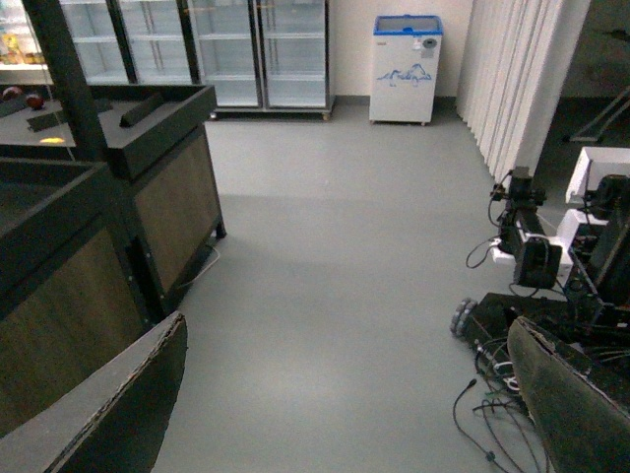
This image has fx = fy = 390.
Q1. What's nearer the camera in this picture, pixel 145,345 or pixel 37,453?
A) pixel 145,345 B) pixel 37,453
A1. B)

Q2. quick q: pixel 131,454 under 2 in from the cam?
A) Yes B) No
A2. B)

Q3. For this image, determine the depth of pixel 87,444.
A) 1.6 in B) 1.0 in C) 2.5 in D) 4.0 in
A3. C)

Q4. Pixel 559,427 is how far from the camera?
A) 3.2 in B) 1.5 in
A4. A)

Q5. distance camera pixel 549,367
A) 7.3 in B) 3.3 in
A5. B)

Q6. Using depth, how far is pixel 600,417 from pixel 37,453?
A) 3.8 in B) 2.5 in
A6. A)

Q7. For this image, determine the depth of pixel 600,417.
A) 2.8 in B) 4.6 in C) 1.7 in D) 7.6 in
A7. A)

